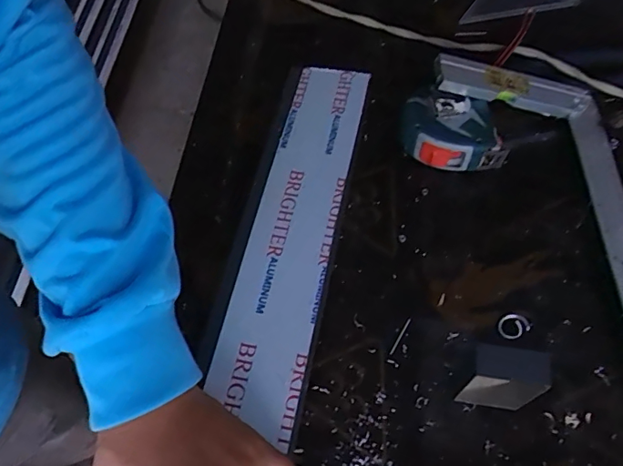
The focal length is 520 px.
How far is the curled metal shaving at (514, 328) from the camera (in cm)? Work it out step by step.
Endpoints: (496, 326), (531, 326)
Real span ~ 2.8 cm
Span in pixels = 531 - 496 = 35 px
Distance from the camera = focal length * real span / span in pixels = 520 * 2.8 / 35 = 41.6 cm
